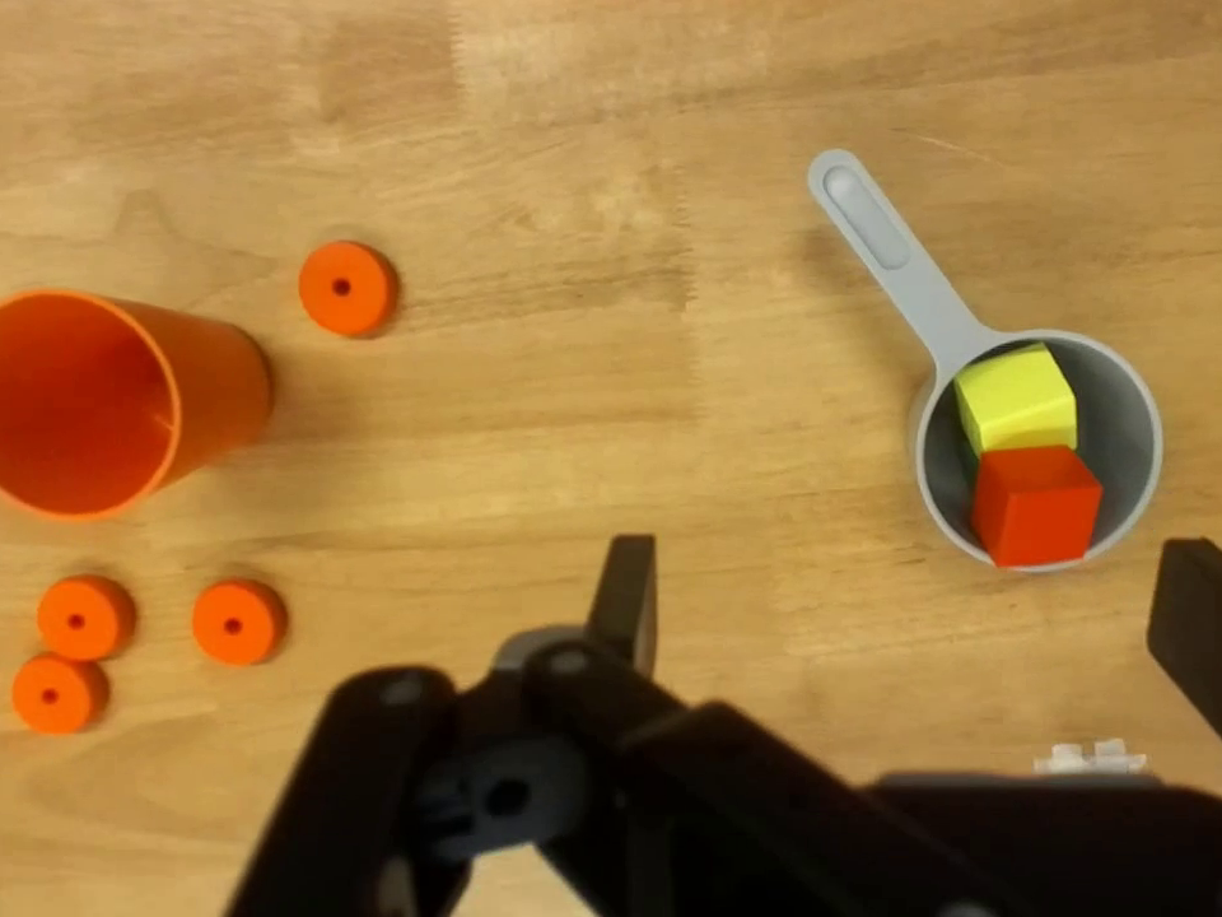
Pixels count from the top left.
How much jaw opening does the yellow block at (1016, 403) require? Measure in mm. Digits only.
38
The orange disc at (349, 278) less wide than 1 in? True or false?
false
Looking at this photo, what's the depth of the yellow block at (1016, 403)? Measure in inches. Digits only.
12.8
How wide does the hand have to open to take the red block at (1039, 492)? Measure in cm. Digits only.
4.1
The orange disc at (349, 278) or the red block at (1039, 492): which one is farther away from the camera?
orange disc
